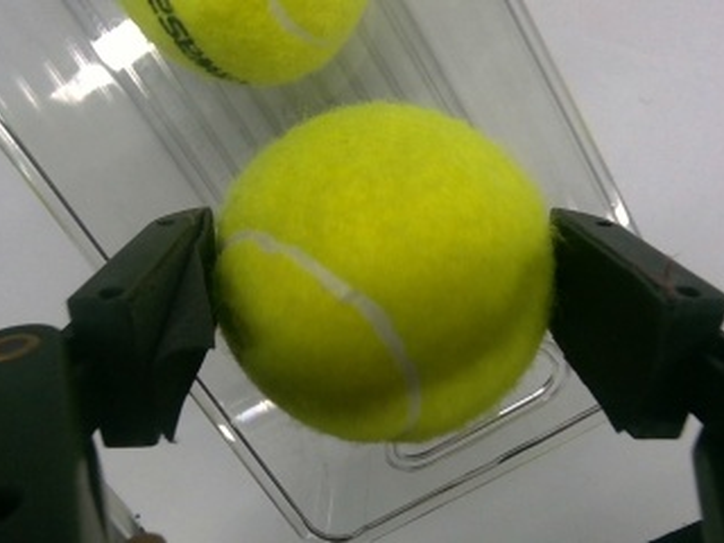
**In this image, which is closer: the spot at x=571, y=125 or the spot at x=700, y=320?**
The spot at x=700, y=320 is in front.

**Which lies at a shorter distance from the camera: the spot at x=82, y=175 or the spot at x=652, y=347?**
The spot at x=652, y=347 is in front.

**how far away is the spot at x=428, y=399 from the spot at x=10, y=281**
About 17.7 centimetres, straight-line.

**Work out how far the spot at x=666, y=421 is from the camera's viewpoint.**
I'd estimate 8.0 centimetres.

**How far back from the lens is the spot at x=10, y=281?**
Somewhere near 18.1 centimetres.

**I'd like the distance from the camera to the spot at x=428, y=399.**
7.8 centimetres, roughly.

